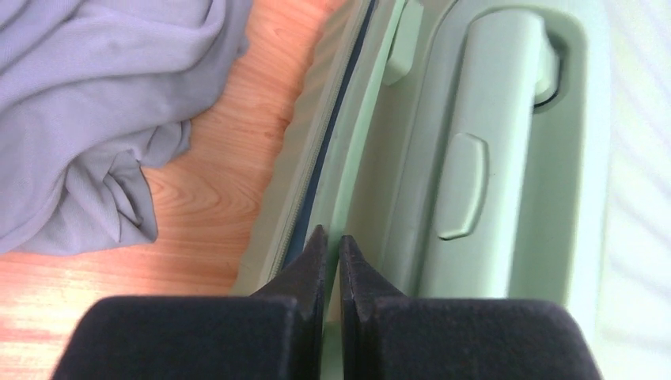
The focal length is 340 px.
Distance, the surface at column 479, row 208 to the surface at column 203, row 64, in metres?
About 0.260 m

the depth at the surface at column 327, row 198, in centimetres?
About 13.9 cm

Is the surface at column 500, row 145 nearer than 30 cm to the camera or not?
Yes

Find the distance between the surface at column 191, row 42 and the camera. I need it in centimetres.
About 26.4 cm

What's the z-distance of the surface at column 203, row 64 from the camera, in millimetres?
About 288 mm

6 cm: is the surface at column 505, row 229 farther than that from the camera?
Yes

